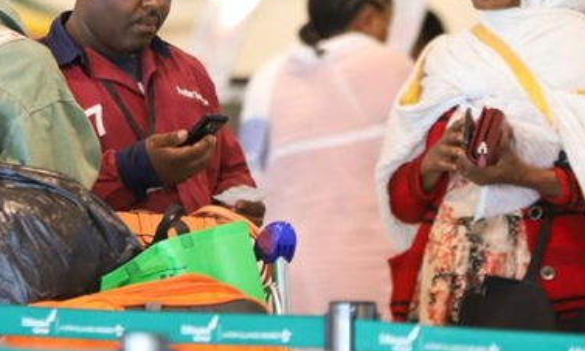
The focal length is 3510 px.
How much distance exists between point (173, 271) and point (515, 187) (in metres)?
1.17

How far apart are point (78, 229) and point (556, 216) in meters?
1.36

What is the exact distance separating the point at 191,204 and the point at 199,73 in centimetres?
42

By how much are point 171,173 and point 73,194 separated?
62 centimetres

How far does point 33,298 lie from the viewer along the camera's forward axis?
5627 millimetres

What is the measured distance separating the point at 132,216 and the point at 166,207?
22.0 inches

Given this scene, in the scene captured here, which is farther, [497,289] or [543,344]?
[497,289]

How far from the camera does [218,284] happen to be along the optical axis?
18.5 feet

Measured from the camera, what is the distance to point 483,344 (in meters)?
4.81

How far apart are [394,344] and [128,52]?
2068 millimetres

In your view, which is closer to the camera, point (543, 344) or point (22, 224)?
point (543, 344)

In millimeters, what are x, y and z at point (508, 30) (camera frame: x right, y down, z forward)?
(425, -286, 6935)

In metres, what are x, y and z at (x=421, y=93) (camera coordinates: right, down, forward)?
(0.27, -0.17, 7.26)

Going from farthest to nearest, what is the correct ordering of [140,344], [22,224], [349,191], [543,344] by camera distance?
[349,191] > [22,224] > [543,344] > [140,344]

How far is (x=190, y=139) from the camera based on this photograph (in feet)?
20.9

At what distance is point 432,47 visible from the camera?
7321mm

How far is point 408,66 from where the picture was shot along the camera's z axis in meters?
9.57

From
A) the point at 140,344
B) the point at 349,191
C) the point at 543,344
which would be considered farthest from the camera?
the point at 349,191

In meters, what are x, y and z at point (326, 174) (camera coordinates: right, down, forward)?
(0.09, 0.00, 9.40)

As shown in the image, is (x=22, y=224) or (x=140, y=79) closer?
(x=22, y=224)

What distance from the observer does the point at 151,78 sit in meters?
6.90

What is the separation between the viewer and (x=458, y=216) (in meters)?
6.87

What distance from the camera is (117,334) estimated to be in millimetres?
5231
